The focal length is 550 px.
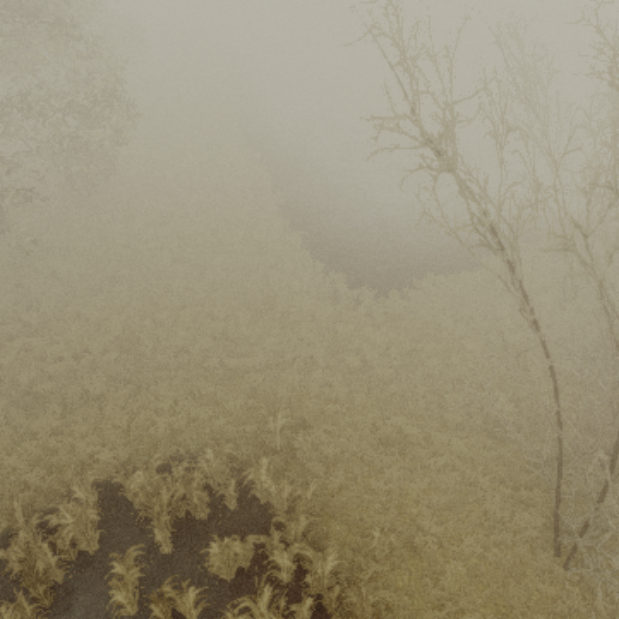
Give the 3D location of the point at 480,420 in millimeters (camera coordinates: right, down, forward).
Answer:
(5204, 3373, 16215)

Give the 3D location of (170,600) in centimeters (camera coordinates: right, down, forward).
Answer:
(-316, 670, 1254)

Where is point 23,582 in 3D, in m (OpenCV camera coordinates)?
(-6.11, 5.86, 11.90)

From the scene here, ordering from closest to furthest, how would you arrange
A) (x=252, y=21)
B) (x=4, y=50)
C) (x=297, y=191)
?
(x=4, y=50) < (x=297, y=191) < (x=252, y=21)

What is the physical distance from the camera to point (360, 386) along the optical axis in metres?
17.8

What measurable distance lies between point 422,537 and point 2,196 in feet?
62.6

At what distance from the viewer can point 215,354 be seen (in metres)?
18.7

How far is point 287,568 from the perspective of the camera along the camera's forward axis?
12.1m

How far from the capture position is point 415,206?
28.4 metres

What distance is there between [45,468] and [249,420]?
5.70m

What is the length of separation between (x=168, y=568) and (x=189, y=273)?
41.2 feet

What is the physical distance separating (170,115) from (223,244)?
1795 centimetres

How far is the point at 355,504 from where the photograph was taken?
14181mm

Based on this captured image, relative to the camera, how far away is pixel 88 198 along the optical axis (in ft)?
93.2

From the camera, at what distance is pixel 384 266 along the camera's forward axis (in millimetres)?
23719

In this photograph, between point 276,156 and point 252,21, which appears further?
point 252,21

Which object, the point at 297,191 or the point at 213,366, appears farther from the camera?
the point at 297,191

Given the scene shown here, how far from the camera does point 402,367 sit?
18447 millimetres

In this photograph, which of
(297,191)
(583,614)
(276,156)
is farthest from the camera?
(276,156)

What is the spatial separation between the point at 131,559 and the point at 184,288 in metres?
12.0
